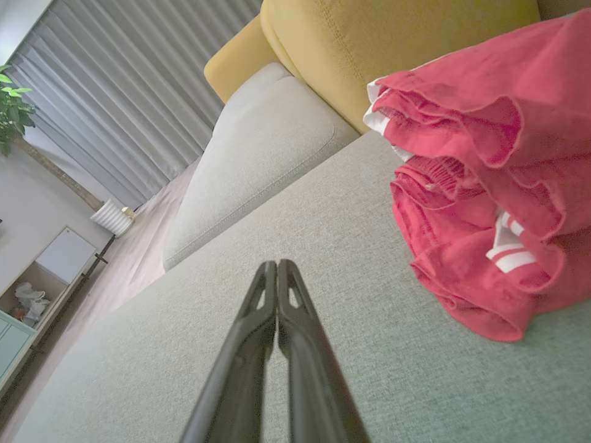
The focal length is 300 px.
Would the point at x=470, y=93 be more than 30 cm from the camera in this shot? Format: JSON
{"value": false}
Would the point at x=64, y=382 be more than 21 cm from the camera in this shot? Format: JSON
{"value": true}
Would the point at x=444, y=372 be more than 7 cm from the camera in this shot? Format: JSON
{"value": true}
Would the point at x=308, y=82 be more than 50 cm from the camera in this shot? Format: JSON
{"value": true}
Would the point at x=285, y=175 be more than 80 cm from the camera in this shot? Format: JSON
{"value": false}
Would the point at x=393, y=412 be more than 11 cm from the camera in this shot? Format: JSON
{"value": true}
